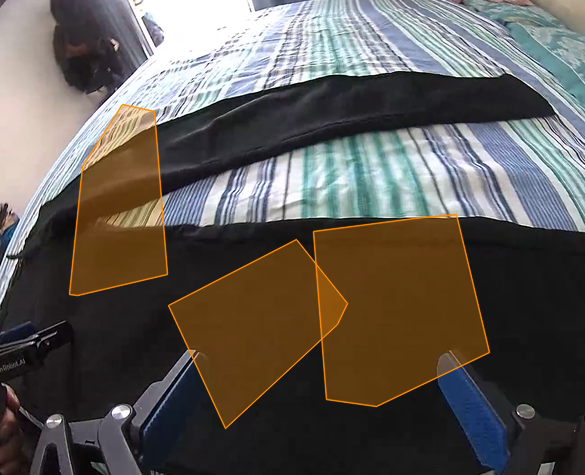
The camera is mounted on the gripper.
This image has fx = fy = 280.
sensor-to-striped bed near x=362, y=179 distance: 22 cm
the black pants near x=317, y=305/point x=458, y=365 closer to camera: point x=458, y=365
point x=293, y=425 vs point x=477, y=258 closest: point x=293, y=425
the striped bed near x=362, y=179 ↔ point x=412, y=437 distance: 19 cm
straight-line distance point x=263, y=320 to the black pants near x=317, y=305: 3 cm
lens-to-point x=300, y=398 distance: 12 cm
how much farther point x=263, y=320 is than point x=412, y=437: 6 cm
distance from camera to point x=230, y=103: 37 cm
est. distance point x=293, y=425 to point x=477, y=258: 14 cm
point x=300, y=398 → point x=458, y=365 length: 8 cm
